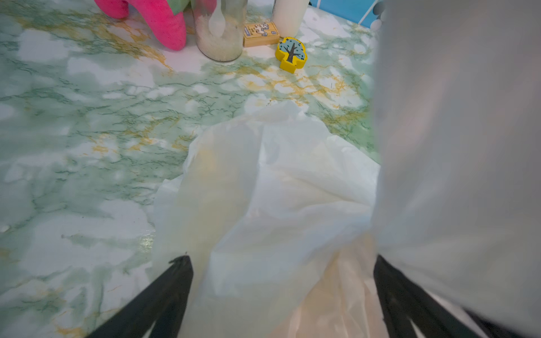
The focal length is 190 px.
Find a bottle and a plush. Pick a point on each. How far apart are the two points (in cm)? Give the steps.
Bottle: at (284, 24), depth ≈ 30.3 cm
Plush: at (166, 24), depth ≈ 22.2 cm
Offset across the image ≈ 15.1 cm
Depth offset = 30.3 - 22.2 = 8.1 cm
Straight-line distance = sqrt(offset across the image^2 + depth offset^2) = sqrt(15.1^2 + 8.1^2) = 17.1 cm
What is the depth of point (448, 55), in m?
0.050
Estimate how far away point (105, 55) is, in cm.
22.6
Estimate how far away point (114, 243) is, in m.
0.170
